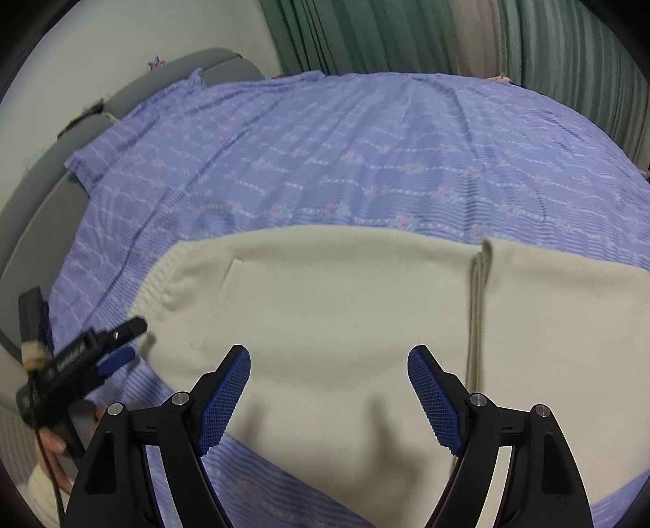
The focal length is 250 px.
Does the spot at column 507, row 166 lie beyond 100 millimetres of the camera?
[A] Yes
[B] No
A
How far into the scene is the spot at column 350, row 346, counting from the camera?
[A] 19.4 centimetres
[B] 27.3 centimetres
A
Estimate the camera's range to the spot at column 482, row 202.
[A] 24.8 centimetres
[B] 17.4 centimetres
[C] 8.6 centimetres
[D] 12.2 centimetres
A
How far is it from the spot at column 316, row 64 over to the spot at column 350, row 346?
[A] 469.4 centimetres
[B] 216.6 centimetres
B
